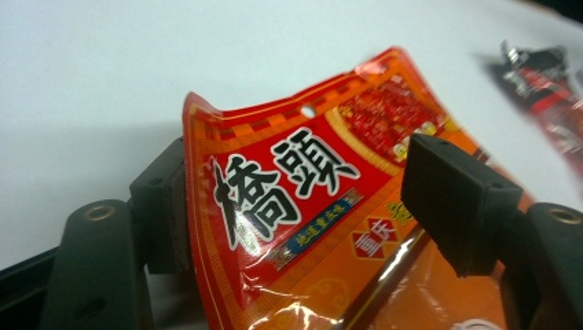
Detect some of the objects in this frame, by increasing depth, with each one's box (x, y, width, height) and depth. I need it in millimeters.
1. red plastic wrapper: [183, 48, 317, 281]; 110 mm
2. red plastic wrapper: [502, 43, 81, 132]; 248 mm

